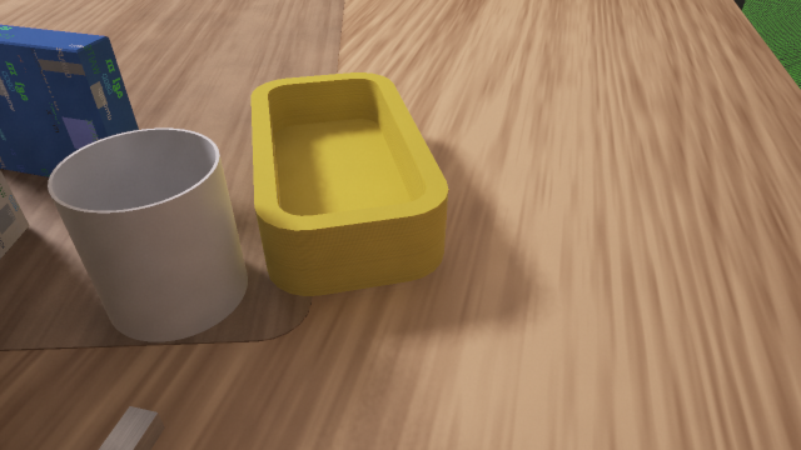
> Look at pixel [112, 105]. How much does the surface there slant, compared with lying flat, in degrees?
90 deg
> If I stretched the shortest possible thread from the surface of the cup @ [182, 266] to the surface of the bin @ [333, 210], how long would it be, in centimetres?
0.8 cm
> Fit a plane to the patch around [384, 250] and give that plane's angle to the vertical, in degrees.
0 deg
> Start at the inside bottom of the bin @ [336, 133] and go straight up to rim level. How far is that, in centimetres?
2.4 cm
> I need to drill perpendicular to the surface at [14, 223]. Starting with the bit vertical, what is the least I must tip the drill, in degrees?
90 deg
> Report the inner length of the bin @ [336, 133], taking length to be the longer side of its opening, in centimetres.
11.7 cm
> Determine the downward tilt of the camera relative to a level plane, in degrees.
38 deg
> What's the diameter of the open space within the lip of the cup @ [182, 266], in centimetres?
4.9 cm
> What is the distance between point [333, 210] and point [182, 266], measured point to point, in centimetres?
7.7 cm
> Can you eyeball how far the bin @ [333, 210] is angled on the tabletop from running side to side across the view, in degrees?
77 deg
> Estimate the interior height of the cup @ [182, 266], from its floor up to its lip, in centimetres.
5.3 cm
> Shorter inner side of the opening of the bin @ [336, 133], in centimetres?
5.6 cm
